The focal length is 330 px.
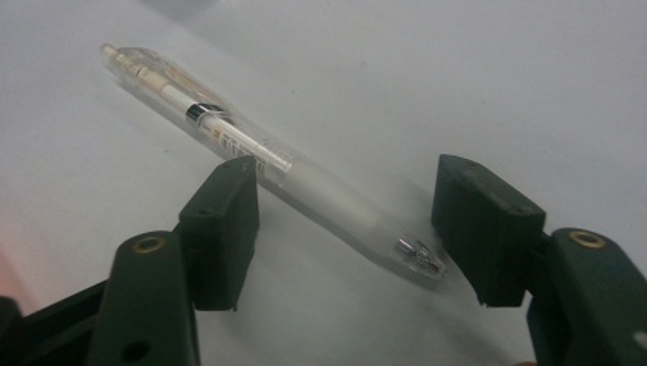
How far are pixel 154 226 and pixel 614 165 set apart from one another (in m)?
0.16

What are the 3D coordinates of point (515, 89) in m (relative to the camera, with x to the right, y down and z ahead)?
(0.078, -0.038, 0.133)

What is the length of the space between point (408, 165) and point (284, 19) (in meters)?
0.09

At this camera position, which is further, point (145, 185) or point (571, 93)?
point (571, 93)

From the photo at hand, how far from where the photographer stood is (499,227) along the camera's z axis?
0.07 metres

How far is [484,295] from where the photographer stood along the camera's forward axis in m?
0.08

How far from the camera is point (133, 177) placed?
0.371 ft

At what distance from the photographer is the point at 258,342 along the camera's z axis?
9.1cm

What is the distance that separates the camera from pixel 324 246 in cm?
10.3

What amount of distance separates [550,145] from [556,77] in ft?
0.12

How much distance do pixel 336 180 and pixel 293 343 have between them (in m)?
0.05

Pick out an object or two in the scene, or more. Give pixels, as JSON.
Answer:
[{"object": "clear white pen", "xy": [260, 163]}]

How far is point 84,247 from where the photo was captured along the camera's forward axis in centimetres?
10.2

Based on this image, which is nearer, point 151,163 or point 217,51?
point 151,163

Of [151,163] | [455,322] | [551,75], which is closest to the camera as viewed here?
[455,322]

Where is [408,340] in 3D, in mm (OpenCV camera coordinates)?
(24, 44, 92)

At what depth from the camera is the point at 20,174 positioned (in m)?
0.11

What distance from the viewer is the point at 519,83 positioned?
0.443 ft
